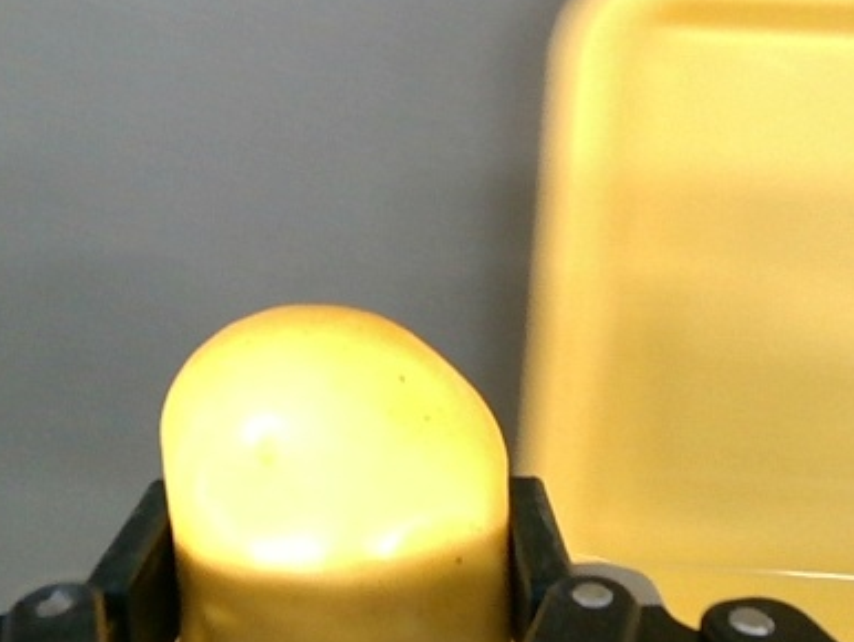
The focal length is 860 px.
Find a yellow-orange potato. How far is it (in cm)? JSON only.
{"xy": [337, 547], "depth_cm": 13.1}
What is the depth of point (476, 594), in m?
0.138
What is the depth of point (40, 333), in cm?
34.2
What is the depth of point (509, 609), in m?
0.144
